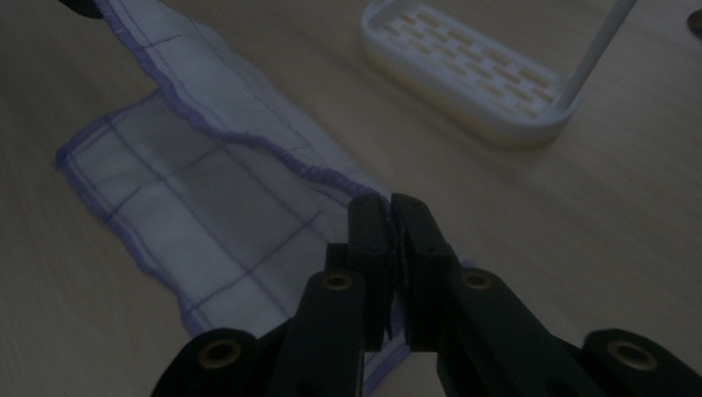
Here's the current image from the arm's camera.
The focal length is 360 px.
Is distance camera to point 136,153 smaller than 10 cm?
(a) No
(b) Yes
a
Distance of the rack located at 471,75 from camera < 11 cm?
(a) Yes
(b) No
b
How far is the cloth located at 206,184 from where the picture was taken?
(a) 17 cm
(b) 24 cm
b
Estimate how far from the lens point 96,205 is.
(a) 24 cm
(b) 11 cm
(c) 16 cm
a
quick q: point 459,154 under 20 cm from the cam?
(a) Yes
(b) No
b
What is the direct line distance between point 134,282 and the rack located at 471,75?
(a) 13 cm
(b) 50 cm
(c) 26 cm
c
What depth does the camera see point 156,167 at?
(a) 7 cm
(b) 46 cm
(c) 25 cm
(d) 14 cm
c
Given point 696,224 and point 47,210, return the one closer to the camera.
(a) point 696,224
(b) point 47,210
a
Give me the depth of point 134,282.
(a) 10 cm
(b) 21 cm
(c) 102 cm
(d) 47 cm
b
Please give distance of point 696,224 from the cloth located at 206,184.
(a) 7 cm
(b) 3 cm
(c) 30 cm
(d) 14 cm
c
